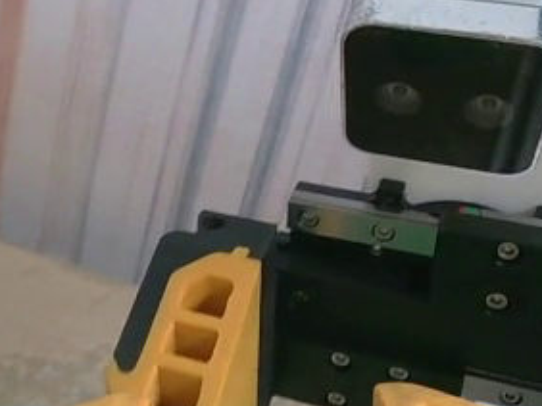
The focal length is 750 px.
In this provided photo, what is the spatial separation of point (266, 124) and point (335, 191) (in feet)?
1.892

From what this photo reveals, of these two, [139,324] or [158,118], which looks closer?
[139,324]

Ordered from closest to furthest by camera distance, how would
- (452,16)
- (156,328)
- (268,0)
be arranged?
1. (452,16)
2. (156,328)
3. (268,0)

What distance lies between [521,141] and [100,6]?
2.169ft

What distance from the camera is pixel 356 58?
0.146 metres

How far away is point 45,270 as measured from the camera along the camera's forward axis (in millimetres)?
779

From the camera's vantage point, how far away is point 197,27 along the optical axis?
0.741m

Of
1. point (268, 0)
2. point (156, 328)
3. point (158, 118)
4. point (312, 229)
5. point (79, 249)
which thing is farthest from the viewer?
point (79, 249)

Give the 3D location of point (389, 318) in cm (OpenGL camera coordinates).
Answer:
(3.0, -2.9, -19.7)

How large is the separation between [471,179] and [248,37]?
569 millimetres

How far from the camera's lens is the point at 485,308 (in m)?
0.187

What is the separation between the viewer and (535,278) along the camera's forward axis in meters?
0.179

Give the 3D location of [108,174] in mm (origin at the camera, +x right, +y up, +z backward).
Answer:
(-179, 33, -824)

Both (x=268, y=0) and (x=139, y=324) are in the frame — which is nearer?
(x=139, y=324)

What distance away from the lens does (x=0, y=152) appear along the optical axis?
0.833m

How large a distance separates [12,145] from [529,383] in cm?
73.3

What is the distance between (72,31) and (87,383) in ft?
1.152

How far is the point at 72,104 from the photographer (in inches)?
31.31

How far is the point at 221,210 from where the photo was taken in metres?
0.822

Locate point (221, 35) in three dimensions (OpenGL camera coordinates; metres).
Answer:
(-0.049, 0.168, -0.740)

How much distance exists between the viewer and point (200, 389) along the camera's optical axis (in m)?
0.157

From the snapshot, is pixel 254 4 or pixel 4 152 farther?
pixel 4 152

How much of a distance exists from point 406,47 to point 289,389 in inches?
4.43
